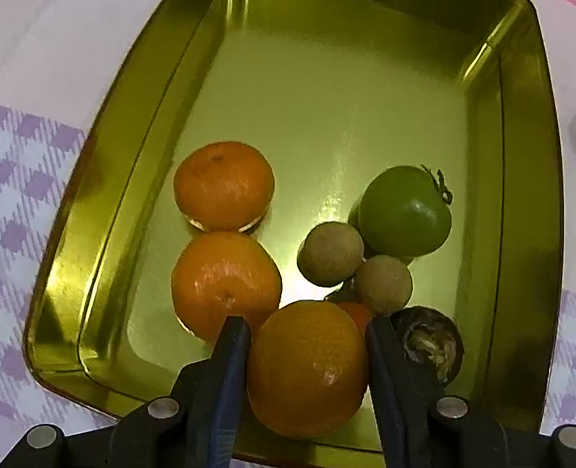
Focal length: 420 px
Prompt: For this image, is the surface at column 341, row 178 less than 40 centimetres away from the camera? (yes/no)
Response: Yes

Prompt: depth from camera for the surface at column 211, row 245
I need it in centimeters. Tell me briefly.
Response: The camera is 14.1 centimetres from the surface at column 211, row 245.

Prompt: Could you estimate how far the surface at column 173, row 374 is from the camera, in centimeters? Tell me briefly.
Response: Somewhere near 15.7 centimetres.

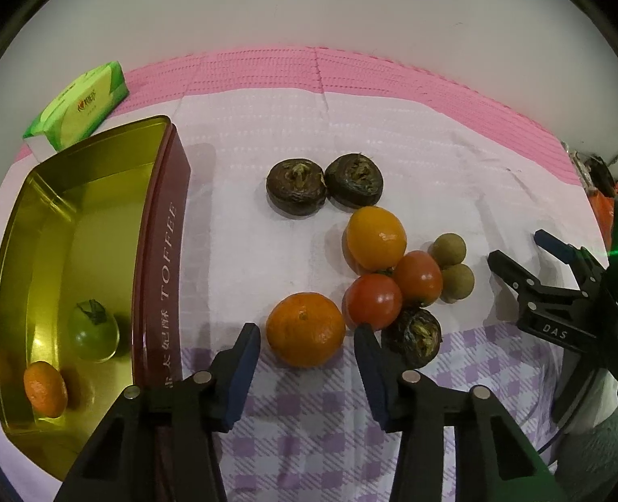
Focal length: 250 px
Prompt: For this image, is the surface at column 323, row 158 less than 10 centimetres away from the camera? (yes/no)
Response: No

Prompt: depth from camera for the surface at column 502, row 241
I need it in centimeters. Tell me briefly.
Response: The camera is 17.9 centimetres from the surface at column 502, row 241.

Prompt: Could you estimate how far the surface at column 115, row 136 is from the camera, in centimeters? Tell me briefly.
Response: Somewhere near 12.9 centimetres.

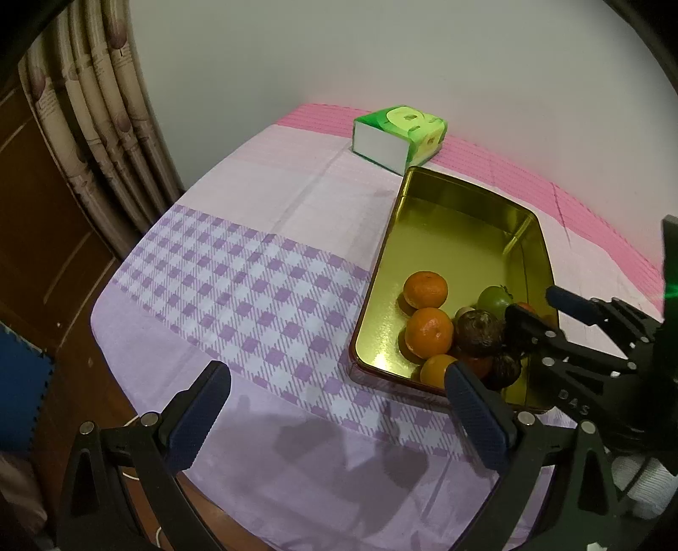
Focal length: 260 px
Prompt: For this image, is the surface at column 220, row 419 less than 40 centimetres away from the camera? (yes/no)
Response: Yes

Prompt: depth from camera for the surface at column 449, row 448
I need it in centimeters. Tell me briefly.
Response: The camera is 16.7 centimetres from the surface at column 449, row 448.

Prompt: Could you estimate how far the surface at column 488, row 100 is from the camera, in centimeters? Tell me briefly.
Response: Somewhere near 33.2 centimetres.

